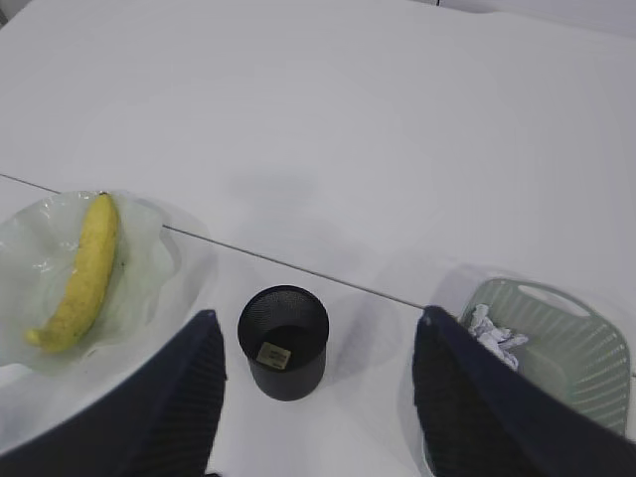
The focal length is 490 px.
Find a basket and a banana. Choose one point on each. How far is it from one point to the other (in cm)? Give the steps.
Basket: pixel (574, 357), depth ≈ 51.0 cm
Banana: pixel (78, 308), depth ≈ 52.5 cm
Difference in the image plane ≈ 52.5 cm
Depth difference = 52.5 − 51.0 = 1.5 cm
Total distance = √(difference in the image plane² + depth difference²) = √(52.5² + 1.5²) = 52.5 cm
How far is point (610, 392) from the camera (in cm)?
45.1
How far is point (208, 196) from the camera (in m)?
0.656
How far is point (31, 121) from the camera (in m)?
0.734
